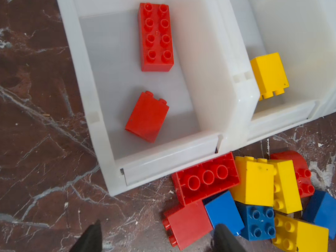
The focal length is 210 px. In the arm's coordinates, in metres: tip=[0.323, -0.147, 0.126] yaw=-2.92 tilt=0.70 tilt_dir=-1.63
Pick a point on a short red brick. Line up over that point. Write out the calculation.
Short red brick: at (146, 116)
Going straight down, the gripper lands at: (128, 196)
Error right in the image ≈ 0.014 m
Error up in the image ≈ 0.073 m
Image right, in the arm's axes = (cos(yaw), sin(yaw)) = (cos(-2.92), sin(-2.92)) = (-0.976, -0.220)
Image up, in the arm's axes = (-sin(yaw), cos(yaw)) = (0.220, -0.976)
Move = error right × image right + error up × image up = 0.014 × (-0.976, -0.220) + 0.073 × (0.220, -0.976) = (0.002, -0.074) m
New position = tip + move = (0.323, -0.147) + (0.002, -0.074) = (0.325, -0.221) m
Distance to move = √(0.002² + (-0.074)²) = 0.074 m
Lined up to begin with (within 0.02 m)? 0.074 ≥ 0.02, so no
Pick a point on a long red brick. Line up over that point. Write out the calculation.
Long red brick: at (156, 37)
Going straight down, the gripper lands at: (128, 196)
Error right in the image ≈ 0.024 m
Error up in the image ≈ 0.150 m
Image right, in the arm's axes = (cos(yaw), sin(yaw)) = (cos(-2.92), sin(-2.92)) = (-0.976, -0.220)
Image up, in the arm's axes = (-sin(yaw), cos(yaw)) = (0.220, -0.976)
Move = error right × image right + error up × image up = 0.024 × (-0.976, -0.220) + 0.150 × (0.220, -0.976) = (0.010, -0.152) m
New position = tip + move = (0.323, -0.147) + (0.010, -0.152) = (0.333, -0.299) m
Distance to move = √(0.010² + (-0.152)²) = 0.152 m
Lined up to begin with (within 0.02 m)? 0.152 ≥ 0.02, so no
